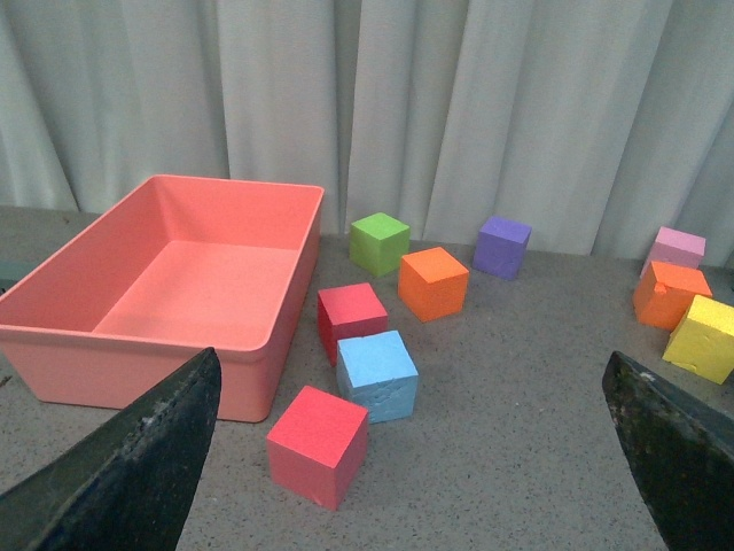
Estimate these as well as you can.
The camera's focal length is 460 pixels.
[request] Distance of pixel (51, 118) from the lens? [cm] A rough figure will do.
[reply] Approx. 68 centimetres.
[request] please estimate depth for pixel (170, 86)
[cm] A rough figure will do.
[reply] Approx. 62 centimetres.
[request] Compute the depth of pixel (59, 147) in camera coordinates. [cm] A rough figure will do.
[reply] Approx. 71 centimetres.
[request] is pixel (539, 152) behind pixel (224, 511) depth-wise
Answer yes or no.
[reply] Yes.
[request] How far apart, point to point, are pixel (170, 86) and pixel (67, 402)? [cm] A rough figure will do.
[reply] Approx. 43 centimetres.
